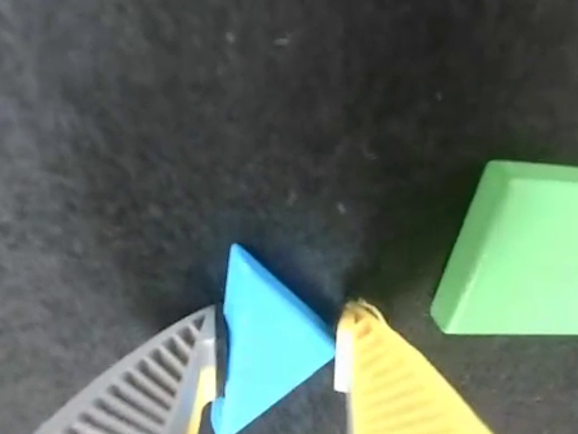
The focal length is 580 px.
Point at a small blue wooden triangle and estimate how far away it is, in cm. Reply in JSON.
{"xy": [265, 352], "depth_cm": 11.2}
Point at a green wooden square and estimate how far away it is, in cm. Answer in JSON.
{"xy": [549, 251], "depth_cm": 10.9}
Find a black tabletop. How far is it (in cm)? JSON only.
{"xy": [54, 126], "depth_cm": 8.6}
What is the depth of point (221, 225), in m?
0.101
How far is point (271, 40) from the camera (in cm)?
8.4
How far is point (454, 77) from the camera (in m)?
0.093
